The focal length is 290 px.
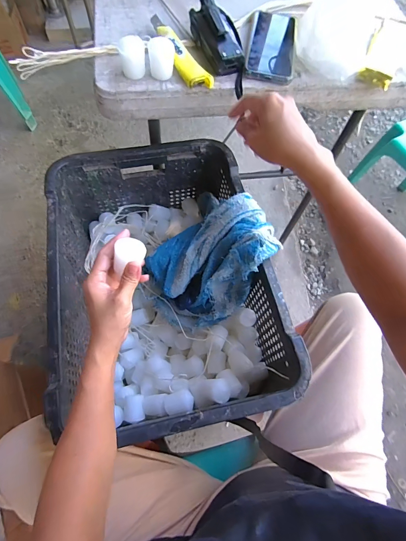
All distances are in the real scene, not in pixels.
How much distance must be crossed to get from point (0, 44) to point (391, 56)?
173.0cm

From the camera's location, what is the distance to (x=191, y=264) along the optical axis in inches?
22.40

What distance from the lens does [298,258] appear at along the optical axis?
1198 mm

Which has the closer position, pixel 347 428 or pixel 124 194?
pixel 347 428

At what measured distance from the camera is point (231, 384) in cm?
51.6

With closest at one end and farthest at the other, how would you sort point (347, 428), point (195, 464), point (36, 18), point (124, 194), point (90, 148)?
point (347, 428)
point (195, 464)
point (124, 194)
point (90, 148)
point (36, 18)

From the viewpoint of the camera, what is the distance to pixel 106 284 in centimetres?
37.3

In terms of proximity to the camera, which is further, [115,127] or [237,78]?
[115,127]

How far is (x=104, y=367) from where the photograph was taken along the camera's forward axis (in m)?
0.355

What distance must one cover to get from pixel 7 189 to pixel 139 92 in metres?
1.089

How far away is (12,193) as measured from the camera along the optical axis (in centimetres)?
125.7

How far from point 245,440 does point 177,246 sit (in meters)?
0.412

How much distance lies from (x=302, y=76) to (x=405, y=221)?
3.599ft

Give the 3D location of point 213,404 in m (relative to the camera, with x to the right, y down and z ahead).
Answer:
(0.018, 0.233, 0.498)

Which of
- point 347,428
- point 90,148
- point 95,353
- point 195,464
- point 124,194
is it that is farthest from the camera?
point 90,148

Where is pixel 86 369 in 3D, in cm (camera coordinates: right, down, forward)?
(-14.2, 12.1, 34.9)

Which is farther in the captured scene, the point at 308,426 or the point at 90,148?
the point at 90,148

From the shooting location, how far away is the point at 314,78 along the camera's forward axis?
1.642 feet

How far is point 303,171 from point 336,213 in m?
0.061

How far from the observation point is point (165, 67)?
464mm

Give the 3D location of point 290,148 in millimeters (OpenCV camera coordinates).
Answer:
(100, -140, 344)

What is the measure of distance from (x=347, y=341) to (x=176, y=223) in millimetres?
445

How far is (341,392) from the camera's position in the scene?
1.585 ft
